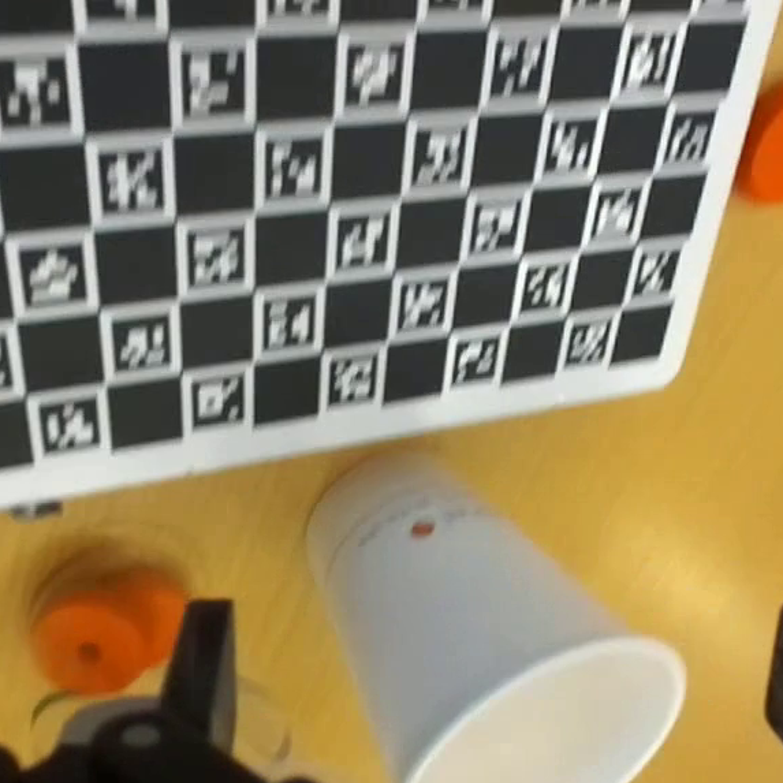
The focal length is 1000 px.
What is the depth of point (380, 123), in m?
0.244
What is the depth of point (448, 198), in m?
0.263
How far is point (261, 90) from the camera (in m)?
0.230
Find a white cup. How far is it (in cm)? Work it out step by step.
Location: (450, 603)
Endpoints: (382, 758), (545, 554)
Apparent span = √((545 - 382)² + (758 - 554)²) = 261 px
True span ≈ 7.3 cm
Depth = focal length × true span / apparent span = 1000 × 7.3 / 261 = 28.0 cm
